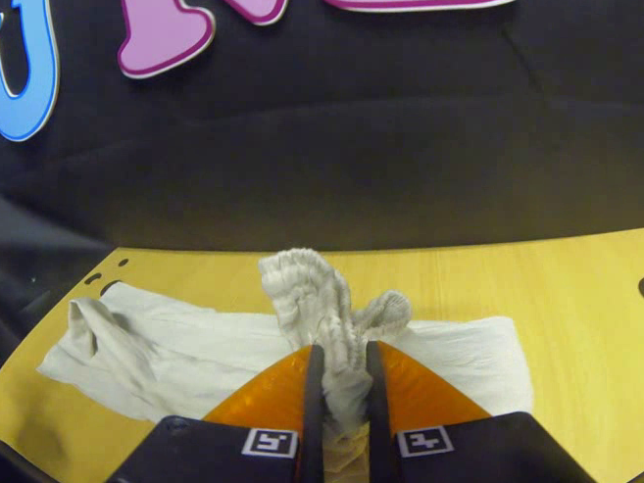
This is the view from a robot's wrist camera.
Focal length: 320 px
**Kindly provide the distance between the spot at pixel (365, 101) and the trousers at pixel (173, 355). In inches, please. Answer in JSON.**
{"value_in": 14.8}

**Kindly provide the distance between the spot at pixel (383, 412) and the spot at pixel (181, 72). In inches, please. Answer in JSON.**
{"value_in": 12.6}

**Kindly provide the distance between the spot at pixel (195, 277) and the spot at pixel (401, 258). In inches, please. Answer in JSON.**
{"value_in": 12.2}

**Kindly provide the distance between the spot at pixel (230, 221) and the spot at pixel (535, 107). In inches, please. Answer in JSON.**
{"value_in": 15.2}

